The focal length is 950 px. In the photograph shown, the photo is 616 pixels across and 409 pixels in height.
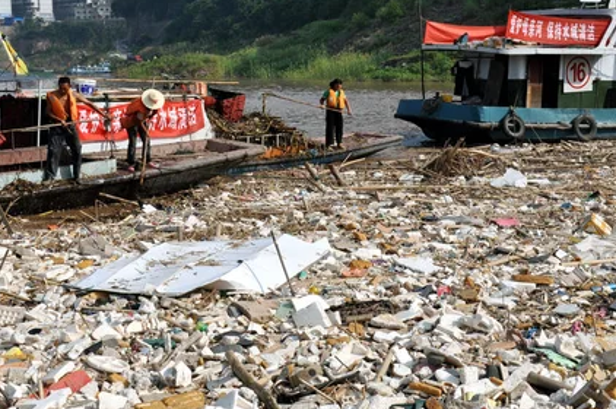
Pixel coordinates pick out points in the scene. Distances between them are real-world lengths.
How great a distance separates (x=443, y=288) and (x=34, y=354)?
3.37m

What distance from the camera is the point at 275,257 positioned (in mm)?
8349

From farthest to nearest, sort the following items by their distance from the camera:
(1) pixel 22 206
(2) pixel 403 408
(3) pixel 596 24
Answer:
1. (3) pixel 596 24
2. (1) pixel 22 206
3. (2) pixel 403 408

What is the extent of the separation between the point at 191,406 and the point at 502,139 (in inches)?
552

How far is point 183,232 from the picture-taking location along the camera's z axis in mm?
10447

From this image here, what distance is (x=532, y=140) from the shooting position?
18821 millimetres

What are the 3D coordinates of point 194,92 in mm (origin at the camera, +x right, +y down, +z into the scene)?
(-1910, -1886, 15879)

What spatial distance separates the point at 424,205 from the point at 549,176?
11.4ft

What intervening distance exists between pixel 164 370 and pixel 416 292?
264cm

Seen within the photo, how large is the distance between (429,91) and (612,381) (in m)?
35.3

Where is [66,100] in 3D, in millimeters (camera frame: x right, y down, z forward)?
(-3236, -1399, 12525)

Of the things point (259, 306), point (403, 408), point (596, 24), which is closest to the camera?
point (403, 408)

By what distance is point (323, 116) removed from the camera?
30499 millimetres

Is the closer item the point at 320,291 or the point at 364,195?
the point at 320,291

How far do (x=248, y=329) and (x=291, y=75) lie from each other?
1980 inches

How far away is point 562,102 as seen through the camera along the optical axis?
758 inches

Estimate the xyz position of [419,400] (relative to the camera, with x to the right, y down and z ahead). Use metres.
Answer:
(0.67, 1.18, 5.71)

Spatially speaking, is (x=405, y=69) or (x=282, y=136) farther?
(x=405, y=69)

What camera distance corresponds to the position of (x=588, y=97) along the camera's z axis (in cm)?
1957

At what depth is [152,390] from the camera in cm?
586

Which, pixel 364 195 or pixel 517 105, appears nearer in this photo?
pixel 364 195

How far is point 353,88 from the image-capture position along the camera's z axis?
1732 inches

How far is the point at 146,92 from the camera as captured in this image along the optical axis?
13150 mm
